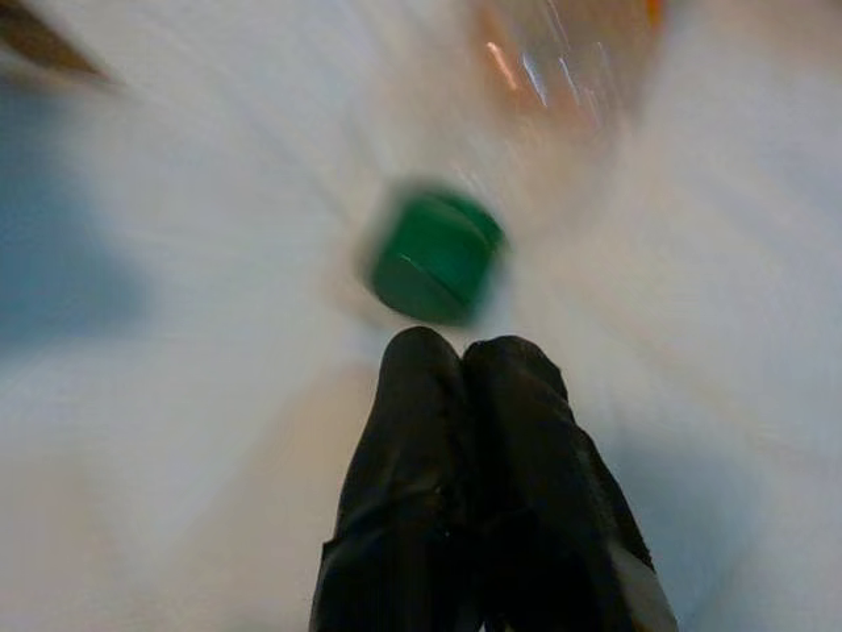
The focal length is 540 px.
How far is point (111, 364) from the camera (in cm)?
12.6
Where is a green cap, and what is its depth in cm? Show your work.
Location: (436, 258)
Edge pixels: (385, 233), (488, 281)
Size in pixels = √((488 - 385)² + (281 - 233)²) = 114 px
Actual size ≈ 2.6 cm
Depth = focal length × actual size / size in pixels = 540 × 2.6 / 114 = 12.3 cm
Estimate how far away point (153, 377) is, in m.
0.124
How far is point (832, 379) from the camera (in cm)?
12.2
